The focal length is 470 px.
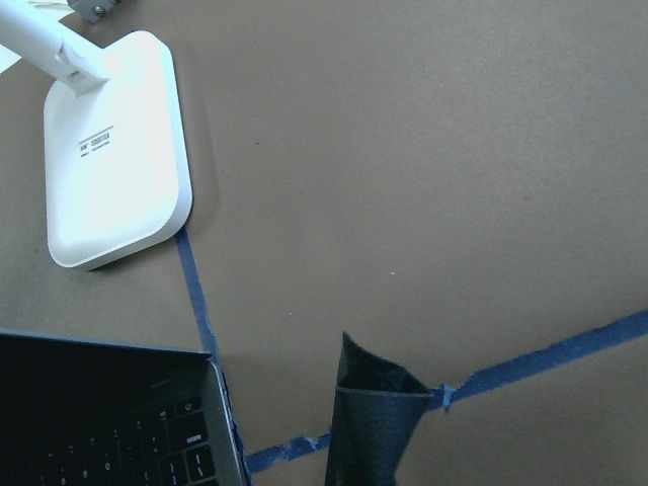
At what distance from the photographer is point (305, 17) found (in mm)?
324

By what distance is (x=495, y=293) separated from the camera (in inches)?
9.34

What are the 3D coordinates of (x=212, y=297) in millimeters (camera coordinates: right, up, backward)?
(-73, -36, -300)

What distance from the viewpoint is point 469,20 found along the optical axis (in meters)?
0.278

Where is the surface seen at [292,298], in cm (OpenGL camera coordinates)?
(-2.0, -3.4, -27.9)

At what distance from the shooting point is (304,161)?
29.8 cm

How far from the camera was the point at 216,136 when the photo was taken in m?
0.329

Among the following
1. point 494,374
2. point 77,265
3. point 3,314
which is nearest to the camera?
point 494,374

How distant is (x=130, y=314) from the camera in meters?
0.322

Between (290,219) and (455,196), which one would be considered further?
(290,219)

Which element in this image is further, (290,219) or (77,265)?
(77,265)

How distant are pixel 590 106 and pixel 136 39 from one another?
0.311 m

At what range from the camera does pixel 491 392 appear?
228 millimetres

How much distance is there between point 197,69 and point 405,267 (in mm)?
220

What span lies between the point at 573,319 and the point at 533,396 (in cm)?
4.1

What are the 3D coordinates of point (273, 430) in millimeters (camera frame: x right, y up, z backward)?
(-29, -107, -265)

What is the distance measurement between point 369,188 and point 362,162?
0.018 m

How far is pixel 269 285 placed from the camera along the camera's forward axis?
0.940 feet

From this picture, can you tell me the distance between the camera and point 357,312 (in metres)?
0.262

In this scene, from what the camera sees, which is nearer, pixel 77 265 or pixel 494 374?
pixel 494 374

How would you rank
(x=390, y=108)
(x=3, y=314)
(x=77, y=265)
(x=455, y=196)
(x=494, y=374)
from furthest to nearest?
(x=3, y=314), (x=77, y=265), (x=390, y=108), (x=455, y=196), (x=494, y=374)

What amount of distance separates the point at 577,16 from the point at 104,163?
31.3cm

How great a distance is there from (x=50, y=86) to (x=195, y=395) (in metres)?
0.315
